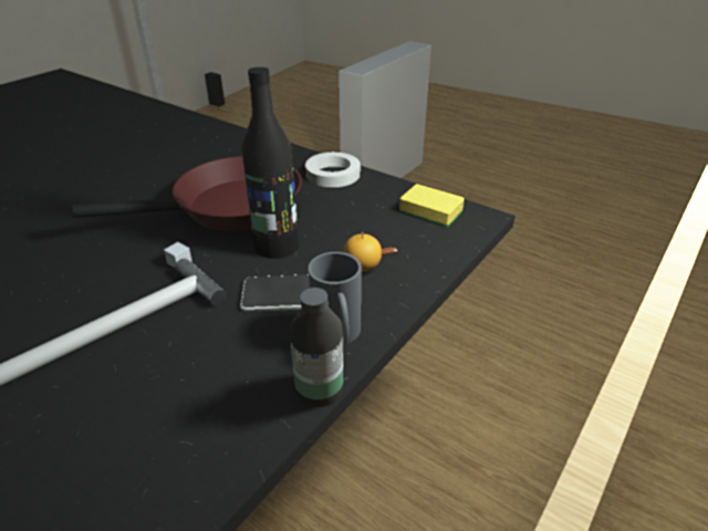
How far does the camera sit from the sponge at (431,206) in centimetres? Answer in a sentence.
The distance between the camera and the sponge at (431,206) comes out to 99.7 centimetres.
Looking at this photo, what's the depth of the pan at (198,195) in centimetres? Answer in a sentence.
Relative to the camera, the pan at (198,195) sits at a depth of 109.0 centimetres.
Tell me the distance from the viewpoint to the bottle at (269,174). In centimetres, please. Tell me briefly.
The bottle at (269,174) is at a depth of 83.1 centimetres.
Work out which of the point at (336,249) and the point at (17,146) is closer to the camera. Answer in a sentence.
Between the point at (336,249) and the point at (17,146), the lens is nearest to the point at (336,249).
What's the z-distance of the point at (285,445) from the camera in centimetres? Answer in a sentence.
From the lens, the point at (285,445) is about 63.2 centimetres away.
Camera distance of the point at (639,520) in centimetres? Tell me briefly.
The point at (639,520) sits 143.5 centimetres from the camera.
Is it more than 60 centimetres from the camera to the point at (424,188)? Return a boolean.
true
